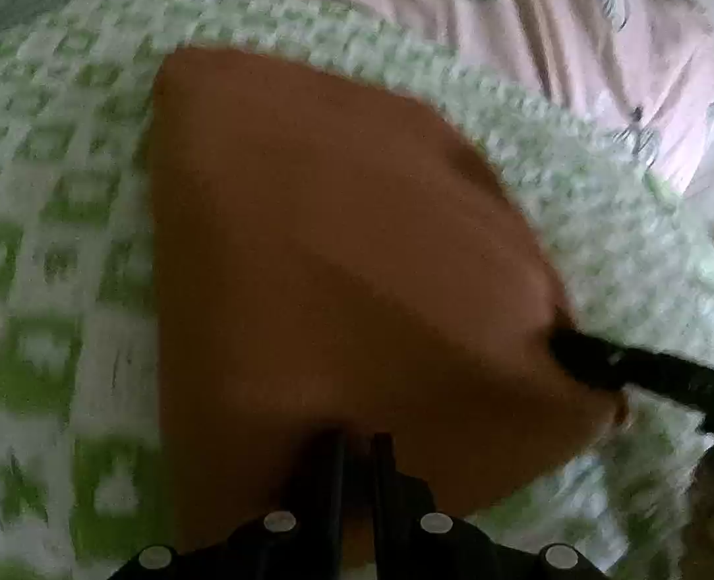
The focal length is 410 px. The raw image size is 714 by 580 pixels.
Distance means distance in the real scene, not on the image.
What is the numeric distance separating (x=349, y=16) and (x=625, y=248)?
0.440 m

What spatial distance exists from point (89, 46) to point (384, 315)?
0.345 m

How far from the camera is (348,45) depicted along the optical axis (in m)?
0.403

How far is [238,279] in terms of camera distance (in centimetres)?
14.0

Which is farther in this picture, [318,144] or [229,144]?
[318,144]

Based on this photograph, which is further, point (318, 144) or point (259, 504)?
point (318, 144)

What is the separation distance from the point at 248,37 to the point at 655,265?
1.734ft

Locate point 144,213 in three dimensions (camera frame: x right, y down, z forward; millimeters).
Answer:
(-106, -41, 183)

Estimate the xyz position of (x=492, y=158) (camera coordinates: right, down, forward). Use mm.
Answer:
(146, -146, 412)

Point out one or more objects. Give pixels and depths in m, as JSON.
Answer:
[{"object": "orange cloth", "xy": [312, 264], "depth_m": 0.153}]

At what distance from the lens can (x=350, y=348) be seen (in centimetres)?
14.2

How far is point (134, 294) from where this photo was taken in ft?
0.509

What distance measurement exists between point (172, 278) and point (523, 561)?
14.4 cm

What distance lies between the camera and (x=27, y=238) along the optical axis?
146 mm

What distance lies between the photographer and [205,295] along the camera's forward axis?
5.39 inches

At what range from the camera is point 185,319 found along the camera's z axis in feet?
0.439

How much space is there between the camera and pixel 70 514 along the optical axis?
9.3 centimetres

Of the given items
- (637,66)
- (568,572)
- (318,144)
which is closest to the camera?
(568,572)
